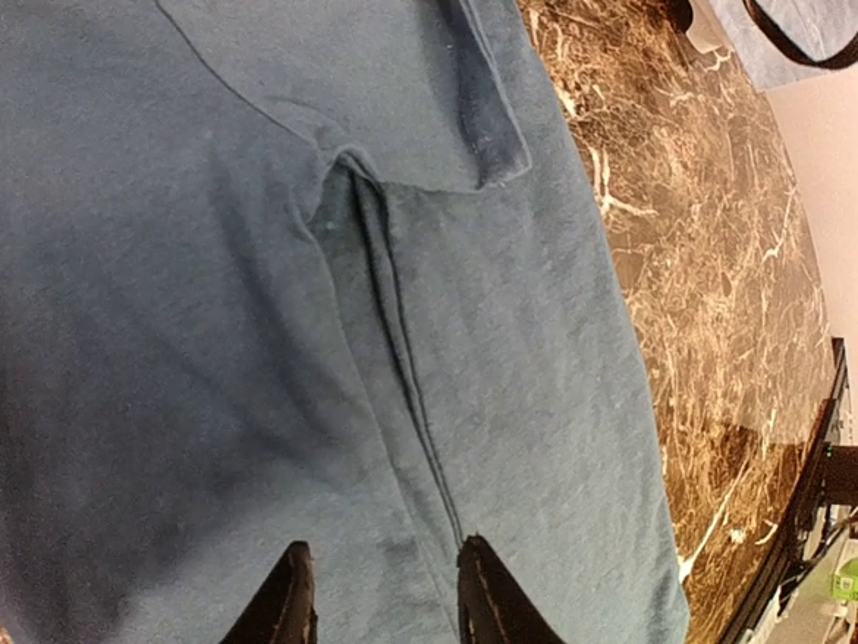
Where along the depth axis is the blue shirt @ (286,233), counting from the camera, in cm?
13.2
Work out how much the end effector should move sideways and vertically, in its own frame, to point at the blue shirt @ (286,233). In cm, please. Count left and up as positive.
+2.7, +4.8
